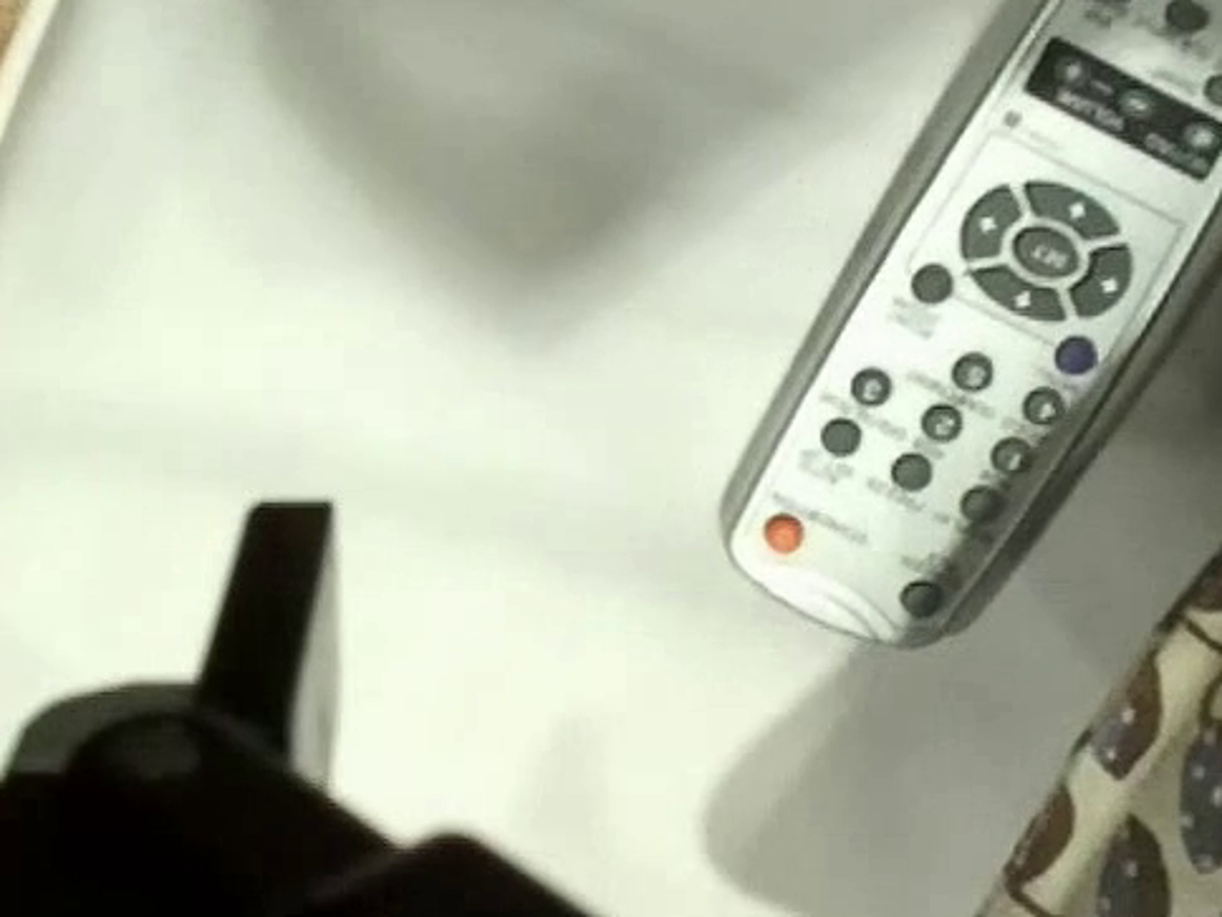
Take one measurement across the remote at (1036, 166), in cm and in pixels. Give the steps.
Physical span ≈ 5.5 cm
Edge pixels: (939, 106), (1210, 274)
Apparent span = √((1210 - 939)² + (274 - 106)²) = 319 px
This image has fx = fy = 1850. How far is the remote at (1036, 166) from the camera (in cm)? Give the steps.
Distance from the camera = focal length · physical span / apparent span = 1850 · 5.5 / 319 = 31.9 cm
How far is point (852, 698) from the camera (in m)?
0.34
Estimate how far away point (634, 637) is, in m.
0.35
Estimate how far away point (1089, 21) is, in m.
0.31
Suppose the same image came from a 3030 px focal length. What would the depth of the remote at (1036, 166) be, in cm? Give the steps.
Distance from the camera = focal length · physical span / apparent span = 3030 · 5.5 / 319 = 52.2 cm
